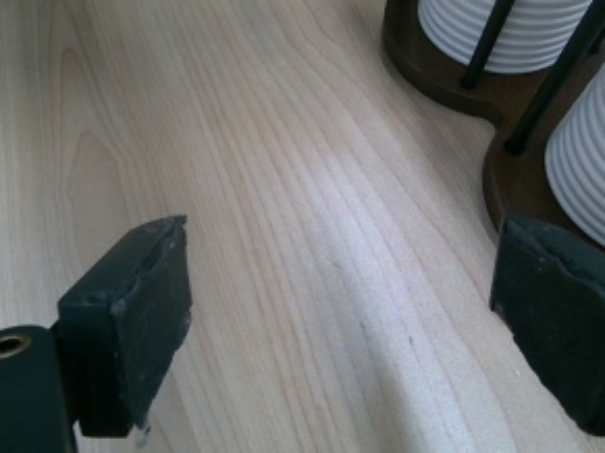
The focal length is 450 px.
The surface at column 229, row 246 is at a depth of 17.9 cm.
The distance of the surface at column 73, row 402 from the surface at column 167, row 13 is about 23.0 cm.
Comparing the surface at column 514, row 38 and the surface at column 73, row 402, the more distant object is the surface at column 514, row 38.
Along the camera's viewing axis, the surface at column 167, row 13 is 24.3 cm out.
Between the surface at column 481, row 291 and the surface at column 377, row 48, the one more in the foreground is the surface at column 481, row 291.
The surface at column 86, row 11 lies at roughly 24.4 cm from the camera.
